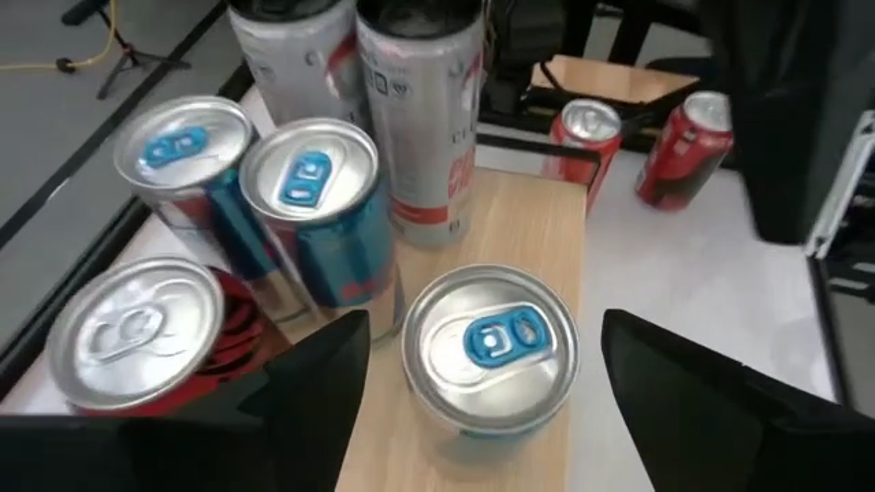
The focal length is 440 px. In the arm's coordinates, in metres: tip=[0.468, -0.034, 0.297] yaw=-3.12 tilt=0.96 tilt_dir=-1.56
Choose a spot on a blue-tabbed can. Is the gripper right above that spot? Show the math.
Blue-tabbed can: pixel (311, 176)
Where the gripper would land: (469, 392)
Error right in the image ≈ -0.059 m
Error up in the image ≈ 0.068 m
Image right, in the arm's axes = (cos(yaw), sin(yaw)) = (cos(-3.12), sin(-3.12)) = (-1.000, -0.022)
Image up, in the arm's axes = (-sin(yaw), cos(yaw)) = (0.022, -1.000)
Move = error right · image right + error up · image up = -0.059 · (-1.000, -0.022) + 0.068 · (0.022, -1.000) = (0.060, -0.067) m
Goal = tip + move = (0.468, -0.034) + (0.060, -0.067) = (0.528, -0.101) m
Length of the move = √(0.060² + (-0.067)²) = 0.090 m
Lined up (within 0.02 m)? 0.090 ≥ 0.02, so no
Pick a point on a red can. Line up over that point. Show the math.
Red can: pixel (162, 332)
Where the gripper would land: (469, 392)
Error right in the image ≈ -0.101 m
Error up in the image ≈ 0.012 m
Image right, in the arm's axes = (cos(yaw), sin(yaw)) = (cos(-3.12), sin(-3.12)) = (-1.000, -0.022)
Image up, in the arm's axes = (-sin(yaw), cos(yaw)) = (0.022, -1.000)
Move = error right · image right + error up · image up = -0.101 · (-1.000, -0.022) + 0.012 · (0.022, -1.000) = (0.101, -0.010) m
Goal = tip + move = (0.468, -0.034) + (0.101, -0.010) = (0.569, -0.044) m
Length of the move = √(0.101² + (-0.010)²) = 0.101 m
Already lined up (within 0.02 m)? 0.101 ≥ 0.02, so no
